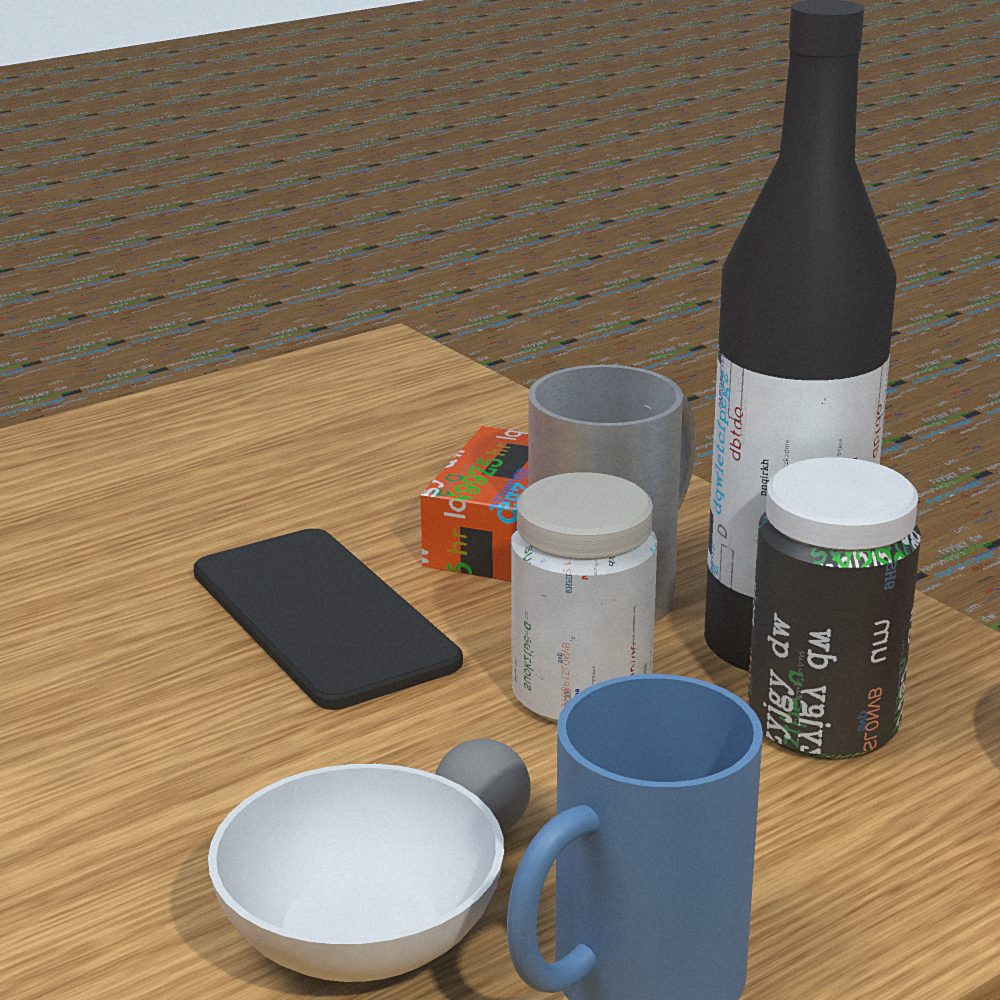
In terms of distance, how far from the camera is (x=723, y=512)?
2.841ft

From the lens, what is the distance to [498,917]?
727 millimetres

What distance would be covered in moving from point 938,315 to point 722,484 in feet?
9.004

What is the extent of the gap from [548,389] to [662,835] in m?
0.337

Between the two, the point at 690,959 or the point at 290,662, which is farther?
the point at 290,662

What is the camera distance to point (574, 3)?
19.531 feet

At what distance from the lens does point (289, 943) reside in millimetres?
659

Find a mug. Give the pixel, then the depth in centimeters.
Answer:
(646, 845), 63.3 centimeters

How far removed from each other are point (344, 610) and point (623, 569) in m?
0.174

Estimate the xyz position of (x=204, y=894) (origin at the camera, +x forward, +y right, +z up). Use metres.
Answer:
(0.741, -0.116, -0.154)

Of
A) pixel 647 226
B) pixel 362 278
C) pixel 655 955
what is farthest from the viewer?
pixel 647 226

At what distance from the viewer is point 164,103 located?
4886 millimetres

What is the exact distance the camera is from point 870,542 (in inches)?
30.38

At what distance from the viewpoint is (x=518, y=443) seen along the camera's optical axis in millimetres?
1014

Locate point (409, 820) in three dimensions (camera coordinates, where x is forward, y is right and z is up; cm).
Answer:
(74.9, -3.6, -12.7)

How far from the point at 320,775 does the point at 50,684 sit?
19.3cm

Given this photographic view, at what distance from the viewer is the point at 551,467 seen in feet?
2.923

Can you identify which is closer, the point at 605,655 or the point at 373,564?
the point at 605,655
